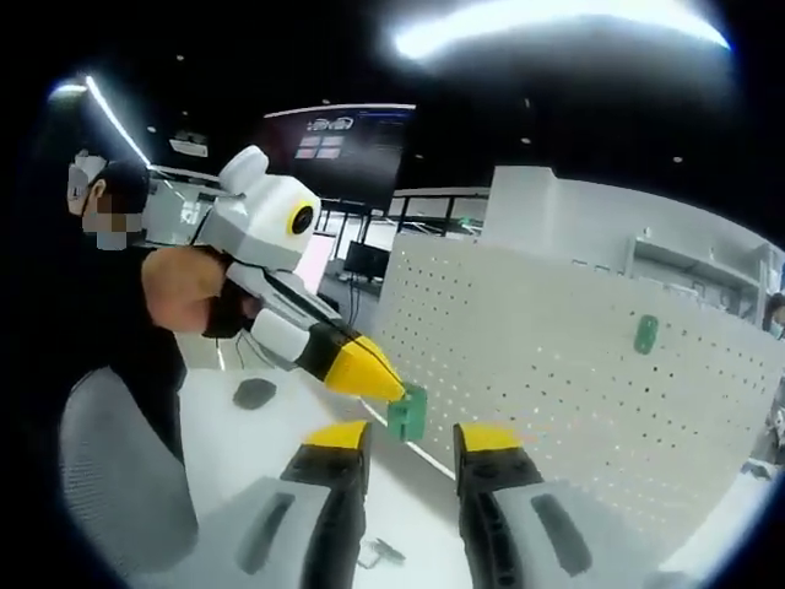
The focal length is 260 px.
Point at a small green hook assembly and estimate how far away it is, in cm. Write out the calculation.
Position in the image: (407, 411)
Opposite edges: (386, 410), (426, 413)
Apparent size = sqrt((426 - 386)^2 + (413 - 410)^2) = 40 px
True size: about 2.5 cm
Depth = focal length * true size / apparent size = 260 * 2.5 / 40 = 16.2 cm
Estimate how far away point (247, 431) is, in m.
0.33
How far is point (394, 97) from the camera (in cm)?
214.9
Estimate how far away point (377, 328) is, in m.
0.51
